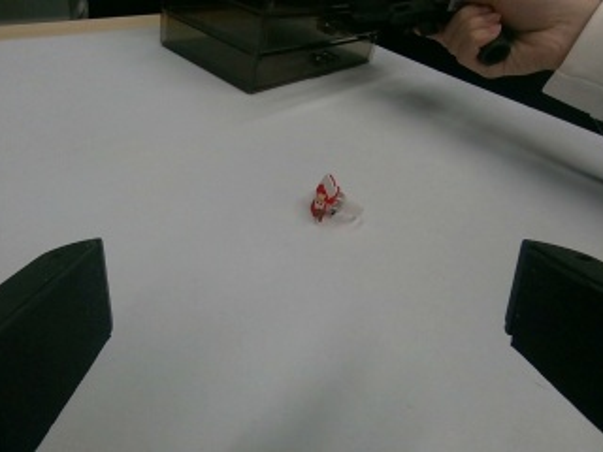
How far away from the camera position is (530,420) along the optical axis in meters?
0.189

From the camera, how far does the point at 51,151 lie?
0.805 feet

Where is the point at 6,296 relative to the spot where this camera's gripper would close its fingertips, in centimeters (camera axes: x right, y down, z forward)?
(-4.6, 0.3, -5.5)

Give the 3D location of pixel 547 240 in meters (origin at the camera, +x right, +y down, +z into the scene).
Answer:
(0.176, 0.010, 0.306)

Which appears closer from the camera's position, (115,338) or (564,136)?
(115,338)

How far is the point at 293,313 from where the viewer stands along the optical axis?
7.87 inches

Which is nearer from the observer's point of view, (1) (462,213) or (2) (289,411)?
(2) (289,411)

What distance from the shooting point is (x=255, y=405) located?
0.161m

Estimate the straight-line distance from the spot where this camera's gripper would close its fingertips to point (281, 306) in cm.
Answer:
9.4

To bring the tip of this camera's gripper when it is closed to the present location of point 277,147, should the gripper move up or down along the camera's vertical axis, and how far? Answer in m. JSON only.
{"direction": "up", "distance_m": 0.068}

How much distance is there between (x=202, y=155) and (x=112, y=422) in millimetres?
186

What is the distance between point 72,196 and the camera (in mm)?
220

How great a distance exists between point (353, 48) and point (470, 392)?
0.405m

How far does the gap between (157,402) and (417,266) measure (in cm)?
16.4

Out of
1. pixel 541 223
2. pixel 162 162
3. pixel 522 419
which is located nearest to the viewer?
pixel 522 419

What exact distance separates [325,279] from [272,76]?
242 millimetres

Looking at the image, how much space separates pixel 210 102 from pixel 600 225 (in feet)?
1.101

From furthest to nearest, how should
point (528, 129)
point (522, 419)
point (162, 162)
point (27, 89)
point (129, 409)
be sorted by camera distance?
1. point (528, 129)
2. point (27, 89)
3. point (162, 162)
4. point (522, 419)
5. point (129, 409)

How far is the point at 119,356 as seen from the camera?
6.30 inches

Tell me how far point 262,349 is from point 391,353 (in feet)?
0.204

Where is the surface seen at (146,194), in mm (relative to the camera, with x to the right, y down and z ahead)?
(-93, -19, 237)

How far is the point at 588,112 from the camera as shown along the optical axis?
38.8 centimetres

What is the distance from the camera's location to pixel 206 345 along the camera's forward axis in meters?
0.174

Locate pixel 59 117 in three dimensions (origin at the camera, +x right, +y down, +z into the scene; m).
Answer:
(-0.171, -0.076, 0.275)

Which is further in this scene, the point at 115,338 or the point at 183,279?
the point at 183,279

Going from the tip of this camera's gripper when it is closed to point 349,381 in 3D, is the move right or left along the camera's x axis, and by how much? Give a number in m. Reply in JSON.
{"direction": "right", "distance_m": 0.020}

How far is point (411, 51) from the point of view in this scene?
60.6 cm
